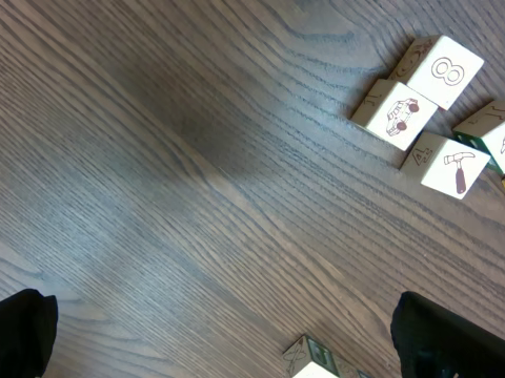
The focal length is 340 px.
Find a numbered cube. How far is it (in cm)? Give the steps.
Location: (439, 66)
Endpoints: (408, 50), (464, 88)
Apparent size = √((464 - 408)² + (88 - 50)²) = 68 px
True size ≈ 3.8 cm
Distance from the camera = focal length · true size / apparent size = 340 · 3.8 / 68 = 19.0 cm
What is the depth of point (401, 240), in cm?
25.7
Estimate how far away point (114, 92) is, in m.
0.227
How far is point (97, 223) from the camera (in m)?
0.260
